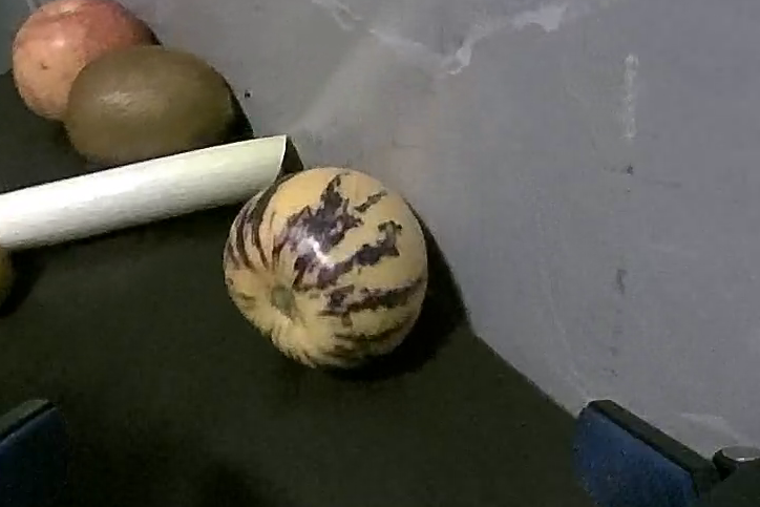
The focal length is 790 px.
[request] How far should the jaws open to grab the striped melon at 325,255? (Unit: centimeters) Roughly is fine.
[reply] 5 cm.
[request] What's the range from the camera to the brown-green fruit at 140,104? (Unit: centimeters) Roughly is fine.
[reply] 28 cm.
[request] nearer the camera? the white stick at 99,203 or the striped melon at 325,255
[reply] The striped melon.
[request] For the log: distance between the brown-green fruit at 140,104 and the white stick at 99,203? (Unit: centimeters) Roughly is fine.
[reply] 4 cm.
